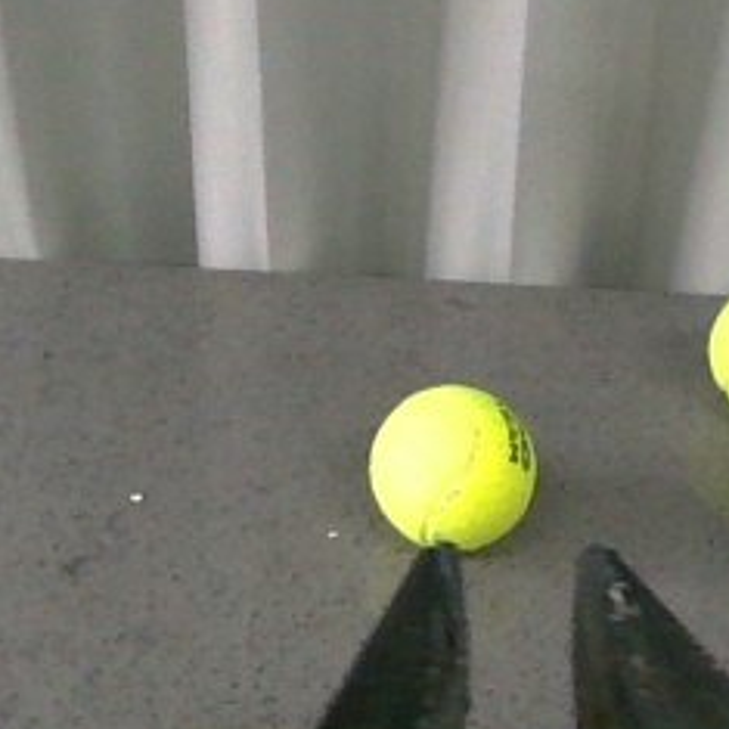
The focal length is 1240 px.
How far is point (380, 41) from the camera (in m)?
0.66
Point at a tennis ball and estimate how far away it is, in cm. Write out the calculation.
Location: (448, 454)
Endpoints: (370, 468), (535, 468)
Span in pixels = 535 - 370 = 165 px
True span: about 6.5 cm
Depth = focal length * true span / span in pixels = 1240 * 6.5 / 165 = 48.8 cm
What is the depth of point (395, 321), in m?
0.67
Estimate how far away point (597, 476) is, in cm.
56.3
